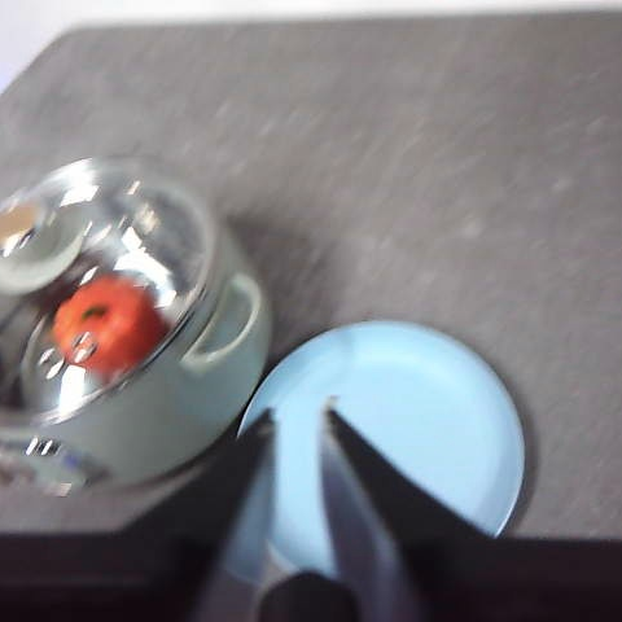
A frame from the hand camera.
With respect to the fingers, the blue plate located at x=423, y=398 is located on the right.
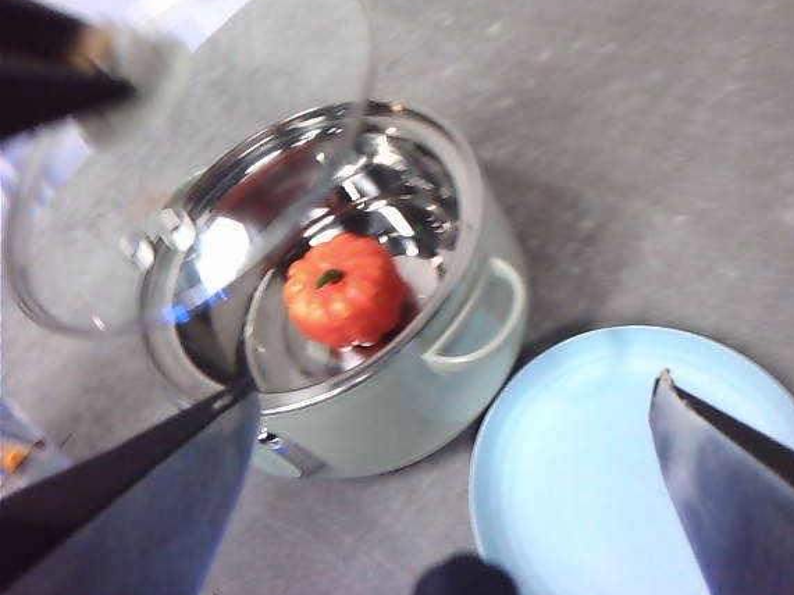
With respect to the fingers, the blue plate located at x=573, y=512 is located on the right.
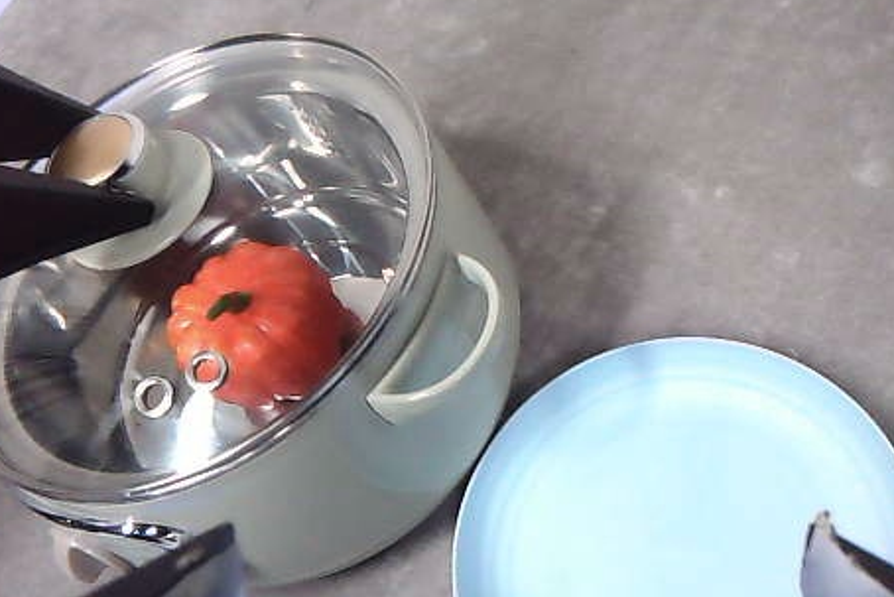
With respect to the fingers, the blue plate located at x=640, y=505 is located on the right.
